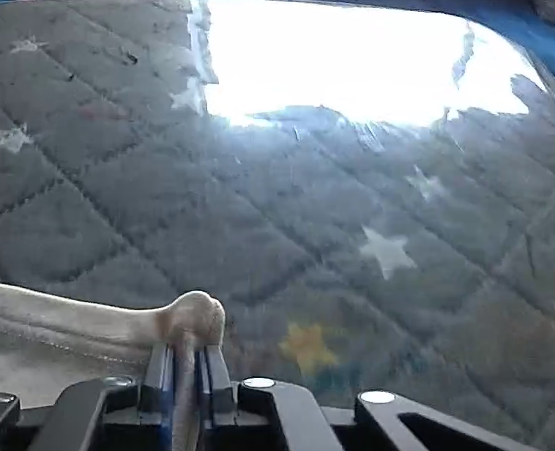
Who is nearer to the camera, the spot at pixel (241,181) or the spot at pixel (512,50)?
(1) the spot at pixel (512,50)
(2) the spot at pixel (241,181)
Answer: 2
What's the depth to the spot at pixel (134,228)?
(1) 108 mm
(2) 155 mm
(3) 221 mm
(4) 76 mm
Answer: 3
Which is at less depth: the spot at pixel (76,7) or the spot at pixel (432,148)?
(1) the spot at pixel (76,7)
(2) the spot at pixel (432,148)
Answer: 2
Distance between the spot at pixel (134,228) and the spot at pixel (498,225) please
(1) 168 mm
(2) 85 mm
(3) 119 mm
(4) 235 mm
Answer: 1
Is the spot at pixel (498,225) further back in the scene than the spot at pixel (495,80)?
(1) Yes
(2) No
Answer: 2
